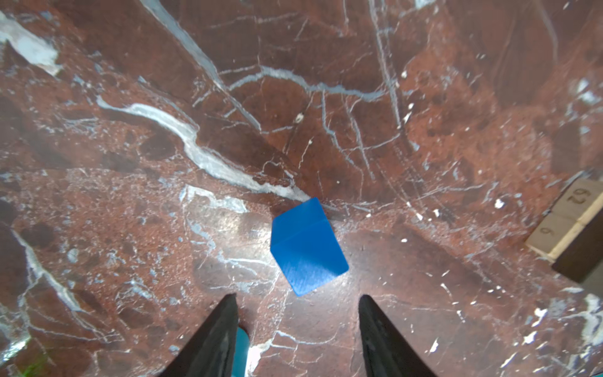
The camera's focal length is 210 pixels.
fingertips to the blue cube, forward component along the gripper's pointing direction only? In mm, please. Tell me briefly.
15 millimetres from the fingertips.
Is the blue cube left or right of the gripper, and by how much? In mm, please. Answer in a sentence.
My estimate is 3 millimetres right.
